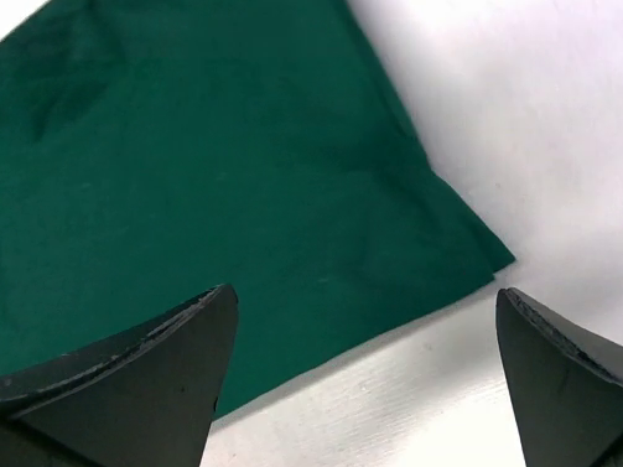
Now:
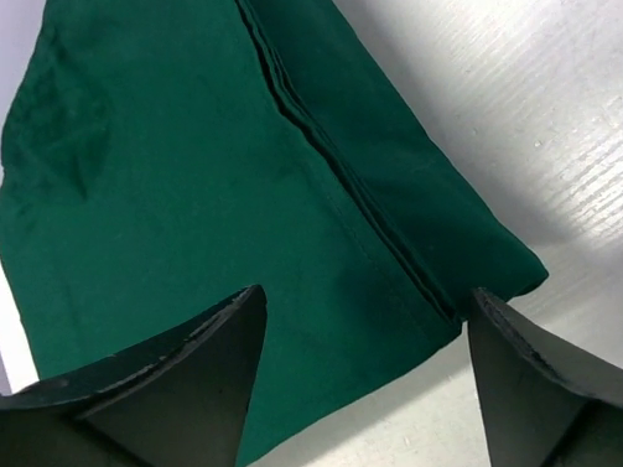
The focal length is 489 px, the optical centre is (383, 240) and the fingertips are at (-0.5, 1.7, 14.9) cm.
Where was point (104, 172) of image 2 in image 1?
[80, 121]
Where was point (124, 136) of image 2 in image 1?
[127, 96]
